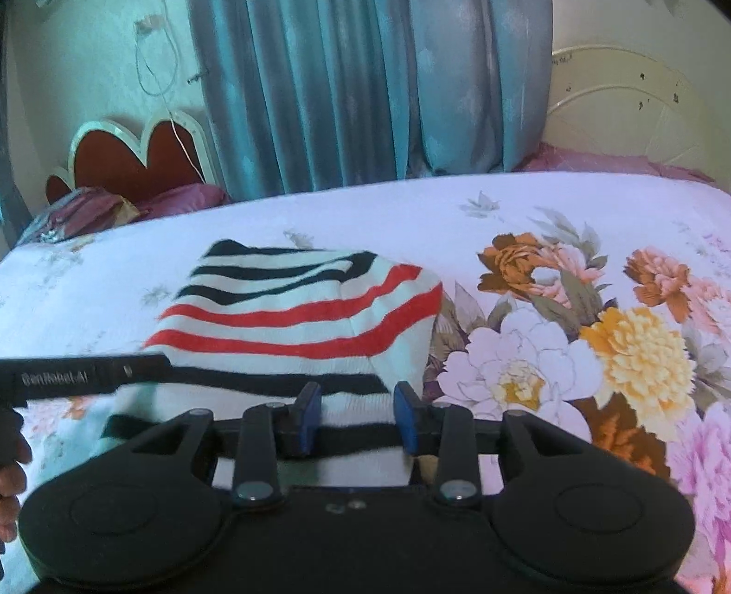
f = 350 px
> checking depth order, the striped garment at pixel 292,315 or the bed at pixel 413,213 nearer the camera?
the striped garment
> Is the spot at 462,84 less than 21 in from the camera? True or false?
false
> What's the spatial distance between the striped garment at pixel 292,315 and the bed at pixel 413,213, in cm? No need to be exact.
23 cm
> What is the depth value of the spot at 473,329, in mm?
259 mm
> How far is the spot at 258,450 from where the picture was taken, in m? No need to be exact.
0.07 m
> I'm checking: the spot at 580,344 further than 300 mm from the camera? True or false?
false
